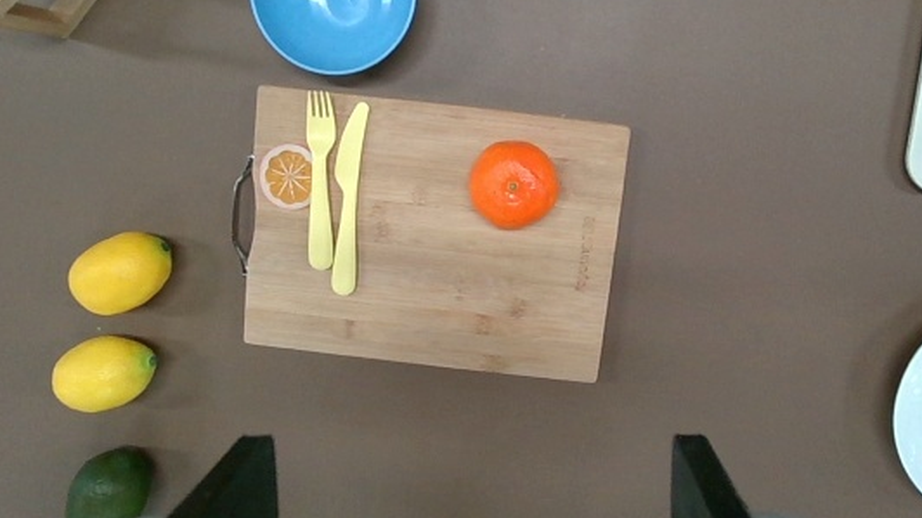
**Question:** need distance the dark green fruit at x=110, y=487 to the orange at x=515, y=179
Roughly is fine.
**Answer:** 46 centimetres

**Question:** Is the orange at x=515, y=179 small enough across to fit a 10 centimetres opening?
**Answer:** yes

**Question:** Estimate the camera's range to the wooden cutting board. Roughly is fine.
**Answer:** 61 centimetres

